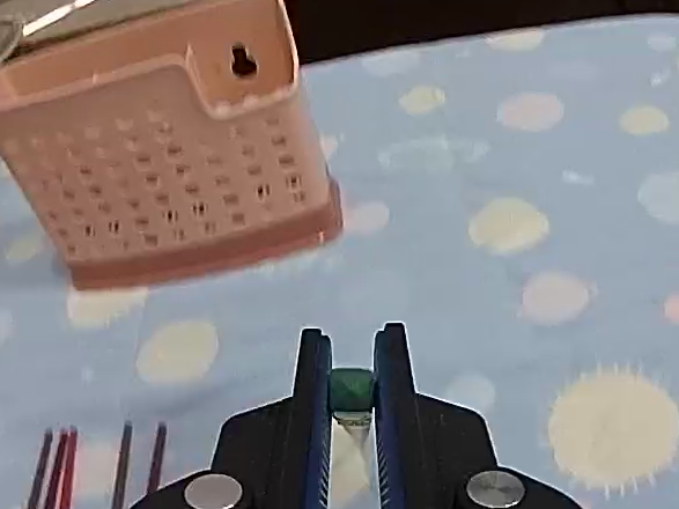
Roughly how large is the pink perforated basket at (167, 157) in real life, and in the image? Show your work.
Real size ≈ 16.1 cm
Opposite edges: (121, 23), (192, 277)
Apparent size = √((192 − 121)² + (277 − 23)²) = 264 px
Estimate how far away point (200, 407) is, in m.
0.356
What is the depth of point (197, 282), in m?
0.432
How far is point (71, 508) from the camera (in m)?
0.319
